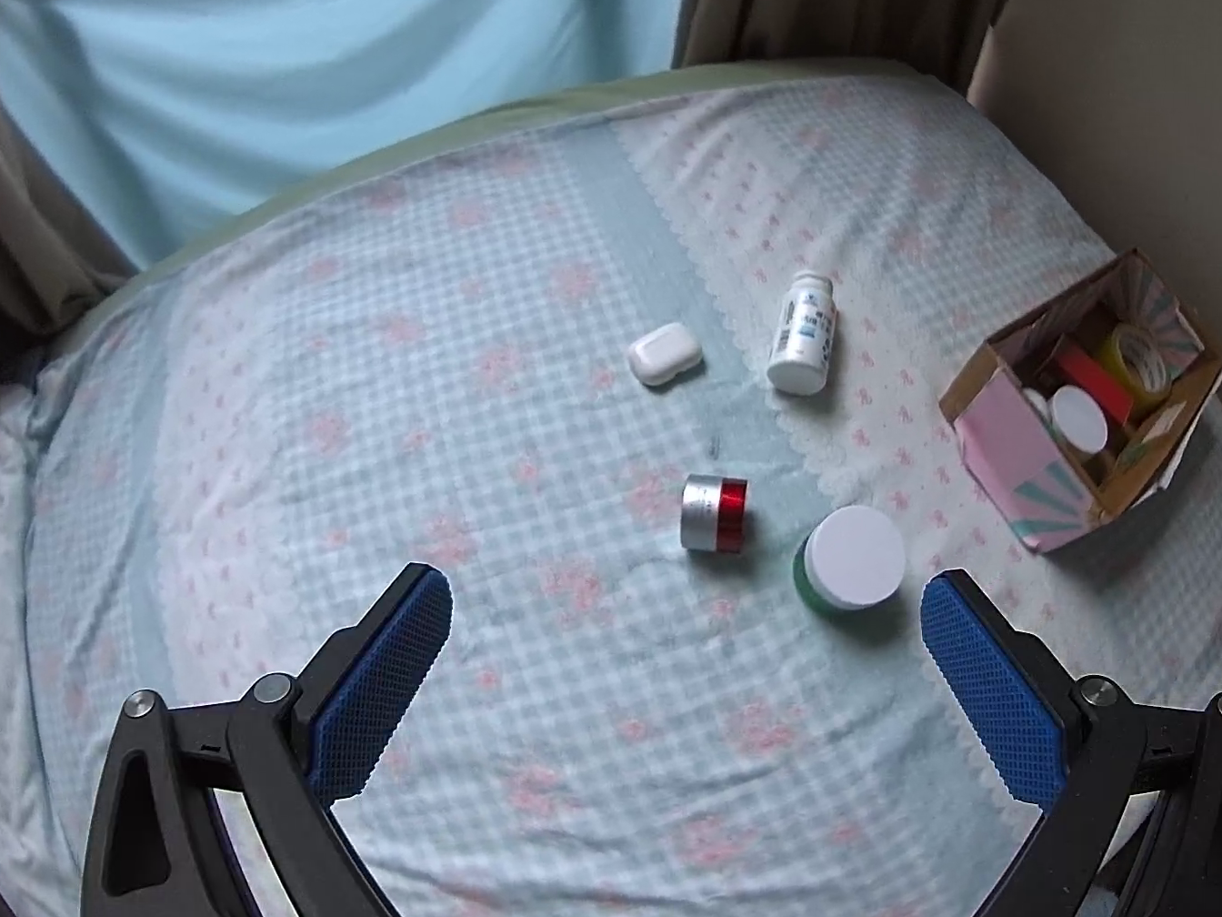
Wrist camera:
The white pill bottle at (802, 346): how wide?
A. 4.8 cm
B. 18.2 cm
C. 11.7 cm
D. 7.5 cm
A
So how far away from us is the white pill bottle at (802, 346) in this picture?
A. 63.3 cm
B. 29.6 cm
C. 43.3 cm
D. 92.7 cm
C
